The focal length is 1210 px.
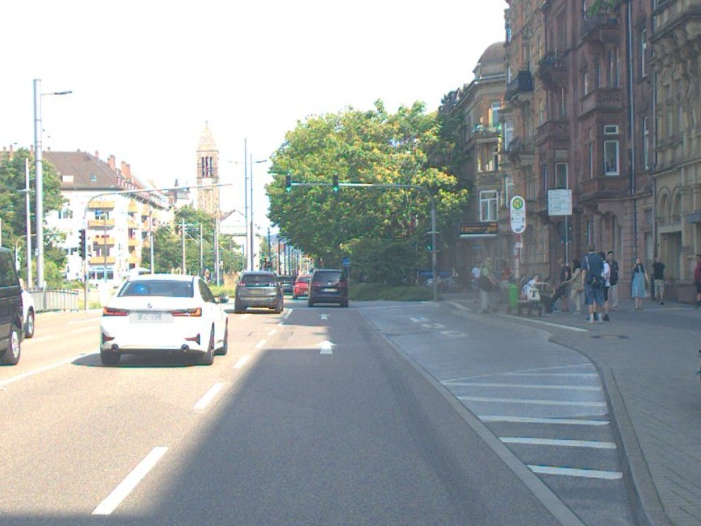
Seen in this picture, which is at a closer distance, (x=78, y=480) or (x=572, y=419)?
(x=78, y=480)

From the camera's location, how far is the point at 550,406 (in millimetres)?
13115

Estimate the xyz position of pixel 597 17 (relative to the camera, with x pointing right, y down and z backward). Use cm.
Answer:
(1068, -1008, -5219)

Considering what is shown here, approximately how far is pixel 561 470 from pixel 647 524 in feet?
6.75

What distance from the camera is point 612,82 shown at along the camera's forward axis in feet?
176

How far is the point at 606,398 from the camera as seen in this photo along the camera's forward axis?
44.3 ft

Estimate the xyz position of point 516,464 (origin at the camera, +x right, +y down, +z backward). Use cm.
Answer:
(132, 153, -960)

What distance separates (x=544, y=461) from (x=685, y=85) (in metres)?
35.5

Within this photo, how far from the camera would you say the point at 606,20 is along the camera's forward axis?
171 ft

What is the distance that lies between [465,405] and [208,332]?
6.35 metres

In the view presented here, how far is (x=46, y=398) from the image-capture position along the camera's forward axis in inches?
568

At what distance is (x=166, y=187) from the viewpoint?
190 ft

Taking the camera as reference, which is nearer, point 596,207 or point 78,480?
point 78,480

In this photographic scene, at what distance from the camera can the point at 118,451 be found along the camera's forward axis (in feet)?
33.6

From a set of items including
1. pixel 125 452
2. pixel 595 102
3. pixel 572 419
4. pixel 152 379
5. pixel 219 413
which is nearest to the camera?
pixel 125 452

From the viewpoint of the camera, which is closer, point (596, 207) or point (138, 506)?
point (138, 506)

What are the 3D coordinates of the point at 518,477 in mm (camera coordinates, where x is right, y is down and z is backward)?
(1253, 1527, -9012)

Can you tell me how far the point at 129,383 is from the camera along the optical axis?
16385mm

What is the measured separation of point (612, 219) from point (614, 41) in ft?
25.2

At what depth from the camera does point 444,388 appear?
617 inches

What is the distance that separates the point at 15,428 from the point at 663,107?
39.2 m

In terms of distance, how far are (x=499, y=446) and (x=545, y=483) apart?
1.78 metres

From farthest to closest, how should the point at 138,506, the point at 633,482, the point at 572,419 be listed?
the point at 572,419
the point at 633,482
the point at 138,506
